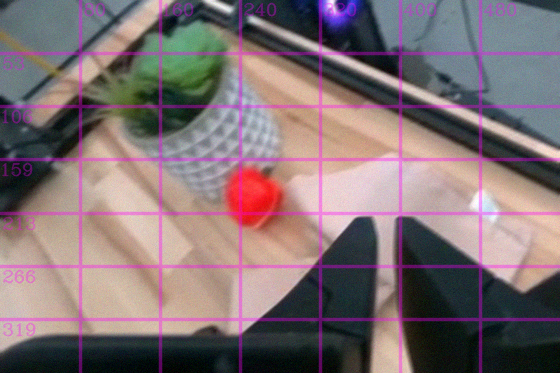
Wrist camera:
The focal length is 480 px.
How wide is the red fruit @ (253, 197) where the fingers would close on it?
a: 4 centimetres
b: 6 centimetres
b
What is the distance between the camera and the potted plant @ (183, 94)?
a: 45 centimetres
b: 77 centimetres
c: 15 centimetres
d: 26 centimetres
a
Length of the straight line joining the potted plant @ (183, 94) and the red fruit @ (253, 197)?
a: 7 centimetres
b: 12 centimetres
b
